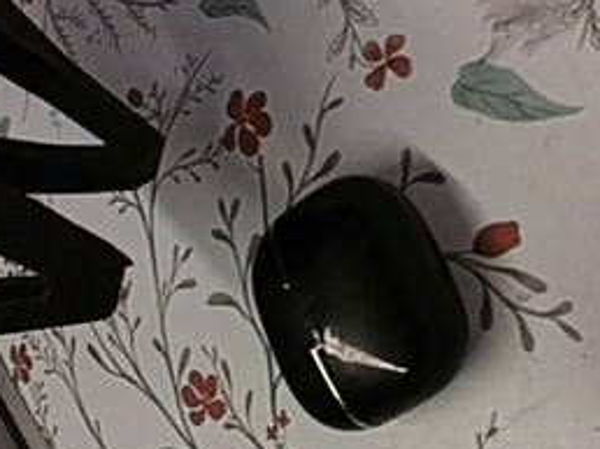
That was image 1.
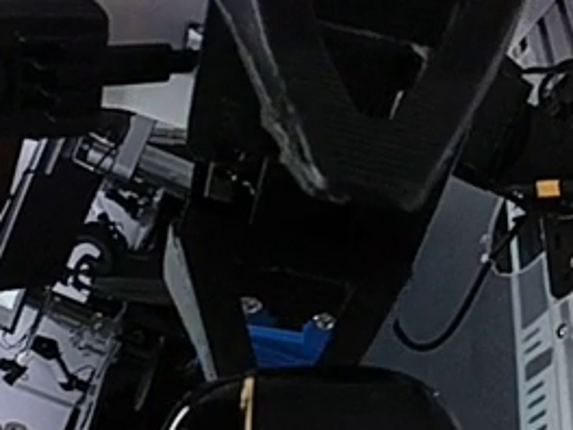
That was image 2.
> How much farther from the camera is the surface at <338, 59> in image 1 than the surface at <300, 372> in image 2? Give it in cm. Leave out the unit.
10.6
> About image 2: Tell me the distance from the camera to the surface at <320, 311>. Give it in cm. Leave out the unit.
19.1
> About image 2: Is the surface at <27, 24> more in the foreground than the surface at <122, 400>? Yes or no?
yes
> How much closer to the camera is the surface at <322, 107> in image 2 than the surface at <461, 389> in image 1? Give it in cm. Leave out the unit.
6.3
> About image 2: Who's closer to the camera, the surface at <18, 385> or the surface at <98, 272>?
surface at <98, 272>
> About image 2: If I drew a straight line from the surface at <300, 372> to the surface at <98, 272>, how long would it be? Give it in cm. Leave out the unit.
218.1
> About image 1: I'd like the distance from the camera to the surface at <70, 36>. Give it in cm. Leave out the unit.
27.9
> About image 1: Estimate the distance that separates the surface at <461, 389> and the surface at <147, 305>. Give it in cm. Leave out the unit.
10.4
